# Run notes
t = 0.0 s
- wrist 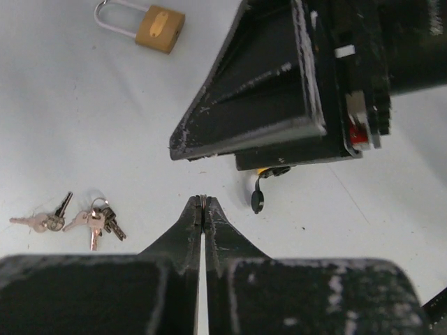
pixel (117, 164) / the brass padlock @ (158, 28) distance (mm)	172
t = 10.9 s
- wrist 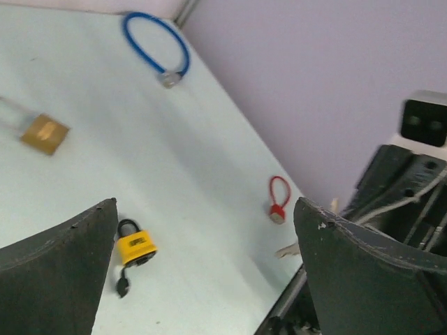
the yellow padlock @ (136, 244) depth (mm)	402
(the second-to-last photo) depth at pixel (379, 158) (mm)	352
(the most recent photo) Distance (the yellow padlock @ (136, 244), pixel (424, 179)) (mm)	334
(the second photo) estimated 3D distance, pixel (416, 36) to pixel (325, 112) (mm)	228
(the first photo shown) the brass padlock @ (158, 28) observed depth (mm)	360
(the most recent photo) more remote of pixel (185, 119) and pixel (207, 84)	pixel (207, 84)
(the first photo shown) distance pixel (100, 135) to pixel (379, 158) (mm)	323
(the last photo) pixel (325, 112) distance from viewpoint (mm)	743
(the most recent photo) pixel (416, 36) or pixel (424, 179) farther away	pixel (416, 36)
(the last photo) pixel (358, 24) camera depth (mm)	651
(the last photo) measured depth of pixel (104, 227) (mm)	127
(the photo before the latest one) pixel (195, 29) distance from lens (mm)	381
